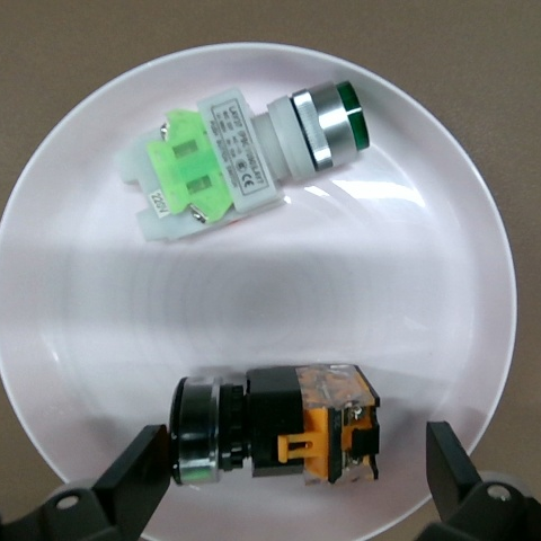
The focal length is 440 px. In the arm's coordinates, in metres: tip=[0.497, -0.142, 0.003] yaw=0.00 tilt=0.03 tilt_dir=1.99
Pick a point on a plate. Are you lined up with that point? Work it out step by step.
Plate: pixel (380, 271)
Spot straight below the gripper: (297, 430)
Offset right in the picture ≈ 0.032 m
Offset up in the picture ≈ 0.060 m
Picture right, in the arm's axes = (cos(yaw), sin(yaw)) = (cos(0.00), sin(0.00)) = (1.000, 0.000)
Picture up, in the arm's axes = (-sin(yaw), cos(yaw)) = (0.000, 1.000)
Move = offset right × picture right + offset up × picture up = 0.032 × (1.000, 0.000) + 0.060 × (0.000, 1.000) = (0.032, 0.060) m
Goal = tip + move = (0.497, -0.142) + (0.032, 0.060) = (0.529, -0.082) m
Length of the move = √(0.032² + 0.060²) = 0.068 m
Lined up (within 0.02 m)? 0.068 ≥ 0.02, so no
